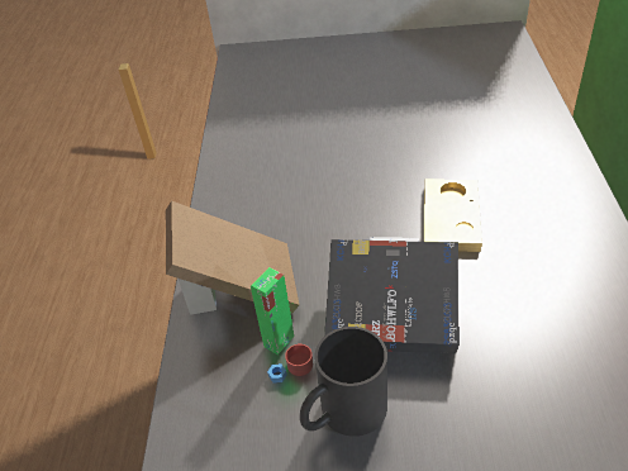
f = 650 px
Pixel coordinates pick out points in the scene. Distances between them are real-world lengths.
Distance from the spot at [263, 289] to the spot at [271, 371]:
11 cm
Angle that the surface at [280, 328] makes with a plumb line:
0°
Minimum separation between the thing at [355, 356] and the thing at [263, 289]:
8 cm
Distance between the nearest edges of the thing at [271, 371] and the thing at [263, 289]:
2 cm
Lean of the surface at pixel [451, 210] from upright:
90°
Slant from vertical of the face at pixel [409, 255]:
68°
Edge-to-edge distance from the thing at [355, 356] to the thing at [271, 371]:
5 cm
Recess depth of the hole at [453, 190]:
1 cm
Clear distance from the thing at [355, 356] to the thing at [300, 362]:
3 cm
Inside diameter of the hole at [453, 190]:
4 cm
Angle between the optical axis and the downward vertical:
47°
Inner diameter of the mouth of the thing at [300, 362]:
3 cm
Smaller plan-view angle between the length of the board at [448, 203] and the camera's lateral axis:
83°
